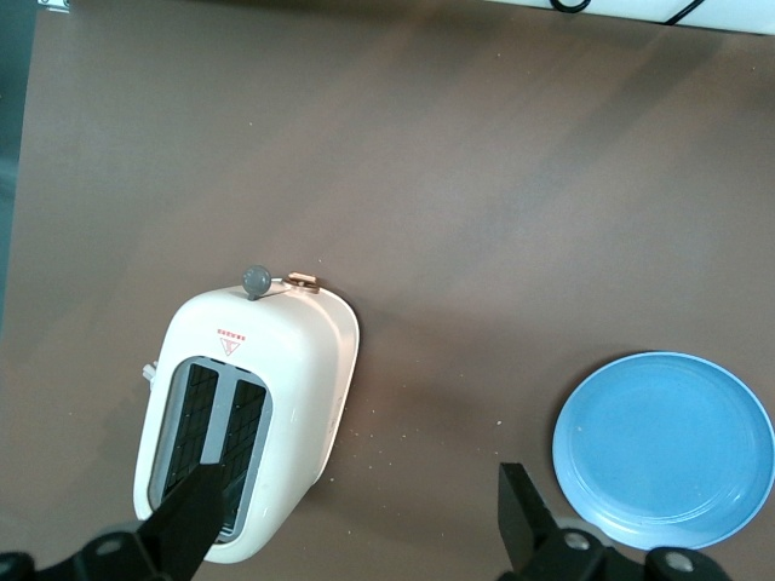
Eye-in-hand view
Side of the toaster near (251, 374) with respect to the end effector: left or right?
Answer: left
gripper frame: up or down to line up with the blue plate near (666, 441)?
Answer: down
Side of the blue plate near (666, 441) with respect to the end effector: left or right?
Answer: right
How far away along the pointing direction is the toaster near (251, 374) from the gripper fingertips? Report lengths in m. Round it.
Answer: 0.20m
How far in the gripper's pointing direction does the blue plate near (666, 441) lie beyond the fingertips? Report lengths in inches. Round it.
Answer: 12in
